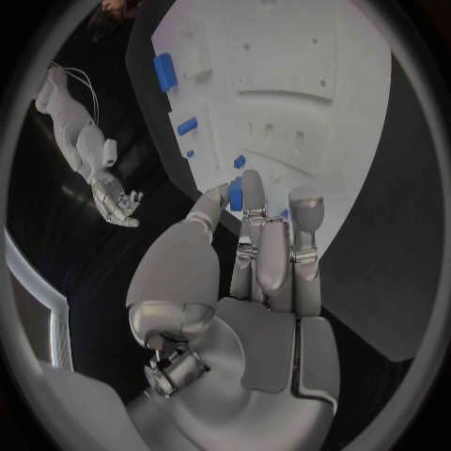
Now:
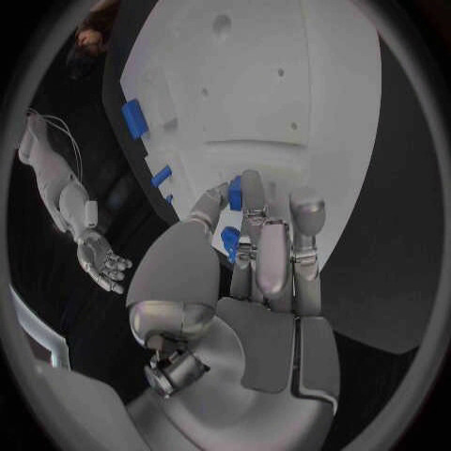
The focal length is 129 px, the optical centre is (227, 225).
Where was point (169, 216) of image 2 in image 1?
[185, 180]
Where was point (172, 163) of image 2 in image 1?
[199, 115]
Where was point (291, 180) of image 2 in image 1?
[318, 132]
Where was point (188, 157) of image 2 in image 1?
[217, 109]
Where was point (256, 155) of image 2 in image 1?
[287, 107]
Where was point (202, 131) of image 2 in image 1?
[237, 81]
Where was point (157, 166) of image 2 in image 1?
[182, 118]
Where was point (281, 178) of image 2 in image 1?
[309, 128]
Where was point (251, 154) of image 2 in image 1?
[282, 106]
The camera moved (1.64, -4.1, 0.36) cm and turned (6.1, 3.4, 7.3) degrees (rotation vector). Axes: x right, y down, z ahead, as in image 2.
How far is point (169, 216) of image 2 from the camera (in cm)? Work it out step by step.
Same point in image 1: (185, 180)
Lens distortion: too large to triangulate
Estimated depth: about 51.5 cm
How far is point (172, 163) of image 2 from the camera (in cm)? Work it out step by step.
Same point in image 1: (199, 115)
Lens distortion: too large to triangulate
Estimated depth: about 19.7 cm
